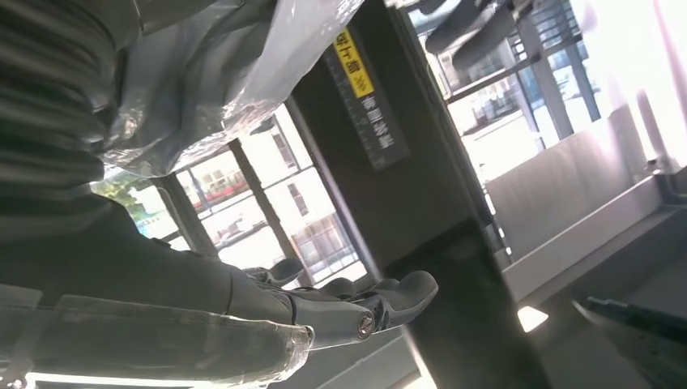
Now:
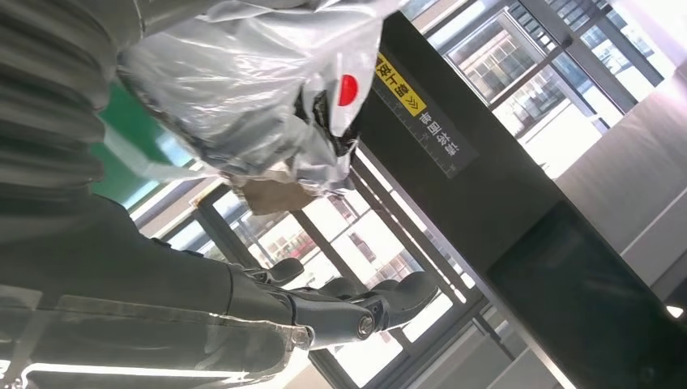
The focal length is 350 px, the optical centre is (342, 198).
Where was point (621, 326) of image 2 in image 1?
[485, 337]
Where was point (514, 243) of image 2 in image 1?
[418, 247]
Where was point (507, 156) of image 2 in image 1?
[436, 162]
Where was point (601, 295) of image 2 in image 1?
[478, 308]
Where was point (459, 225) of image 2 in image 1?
[372, 218]
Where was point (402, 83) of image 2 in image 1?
[355, 59]
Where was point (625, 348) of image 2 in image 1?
[482, 356]
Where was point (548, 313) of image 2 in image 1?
[428, 315]
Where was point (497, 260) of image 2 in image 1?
[397, 259]
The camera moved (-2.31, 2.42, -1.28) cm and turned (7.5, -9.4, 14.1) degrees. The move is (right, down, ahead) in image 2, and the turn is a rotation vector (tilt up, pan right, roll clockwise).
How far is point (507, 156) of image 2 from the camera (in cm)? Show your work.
In image 1: (436, 162)
Lens distortion: small
Corrected for the turn = (436, 162) rotated by (-7.5, 9.4, -14.1) degrees = (492, 177)
Disparity in y = 177 − 156 = 21 px
Pixels from centre = 177 − 198 = -21 px
Depth = (focal length × move down − pixels from centre × move ahead) / disparity = (350 × 2.42 − (-21) × (-1.28)) / 21 = (847 − 26.88) / 21 = 820.12 / 21 = 39.1 cm
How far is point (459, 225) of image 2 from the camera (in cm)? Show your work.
In image 1: (372, 218)
Lens distortion: small
Corrected for the turn = (372, 218) rotated by (-7.5, 9.4, -14.1) degrees = (442, 250)
Disparity in y = 250 − 225 = 25 px
Pixels from centre = 250 − 198 = 52 px
Depth = (focal length × move down − pixels from centre × move ahead) / disparity = (350 × 2.42 − 52 × (-1.28)) / 25 = (847 − (-66.56)) / 25 = 913.56 / 25 = 36.5 cm
